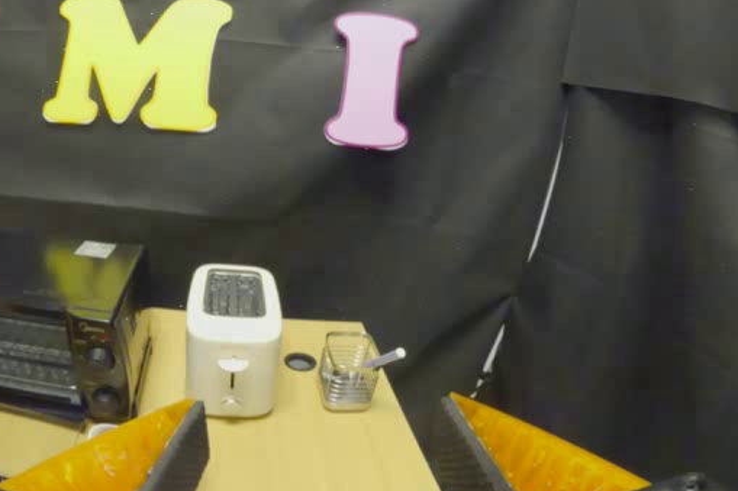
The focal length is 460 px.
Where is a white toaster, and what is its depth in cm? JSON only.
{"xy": [234, 307], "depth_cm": 60.2}
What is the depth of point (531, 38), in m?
0.844
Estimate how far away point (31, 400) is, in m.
0.508
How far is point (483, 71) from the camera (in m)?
0.872
